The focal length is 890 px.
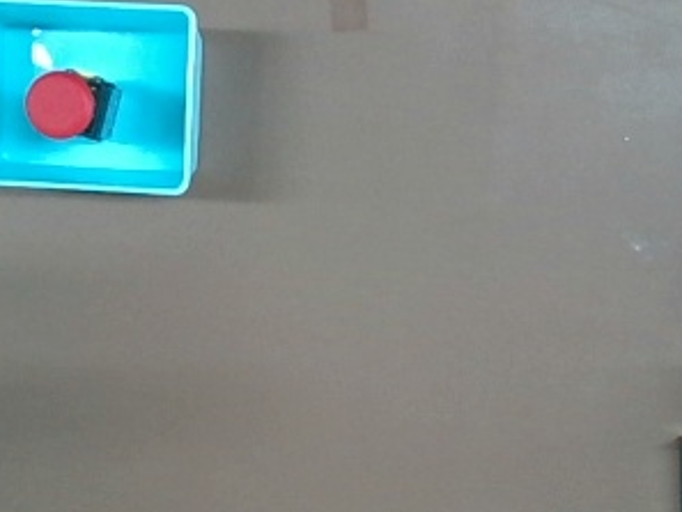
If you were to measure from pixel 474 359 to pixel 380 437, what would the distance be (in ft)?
0.268

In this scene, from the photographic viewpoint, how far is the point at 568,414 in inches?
23.67

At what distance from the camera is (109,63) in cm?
56.5

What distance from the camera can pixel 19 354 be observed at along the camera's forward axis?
59.3 centimetres

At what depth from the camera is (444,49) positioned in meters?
0.567

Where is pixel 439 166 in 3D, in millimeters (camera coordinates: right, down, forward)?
(64, -59, 577)

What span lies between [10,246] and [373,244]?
23.8 centimetres

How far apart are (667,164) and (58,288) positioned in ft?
1.335

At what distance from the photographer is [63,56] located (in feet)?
1.851

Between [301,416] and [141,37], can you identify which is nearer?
[141,37]

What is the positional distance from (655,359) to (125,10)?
1.326 ft

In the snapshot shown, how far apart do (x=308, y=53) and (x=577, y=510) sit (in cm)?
35.4

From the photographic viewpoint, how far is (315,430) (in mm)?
602

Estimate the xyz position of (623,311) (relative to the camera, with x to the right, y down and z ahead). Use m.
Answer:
(0.186, 0.036, 0.592)

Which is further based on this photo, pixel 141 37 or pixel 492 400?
pixel 492 400

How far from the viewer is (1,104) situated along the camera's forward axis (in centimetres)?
56.3

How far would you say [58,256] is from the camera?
584mm

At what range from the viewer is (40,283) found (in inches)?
23.08

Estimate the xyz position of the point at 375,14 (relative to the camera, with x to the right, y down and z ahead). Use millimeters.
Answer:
(22, -155, 563)

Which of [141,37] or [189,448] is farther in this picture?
[189,448]

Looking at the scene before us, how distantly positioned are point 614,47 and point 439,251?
0.173m
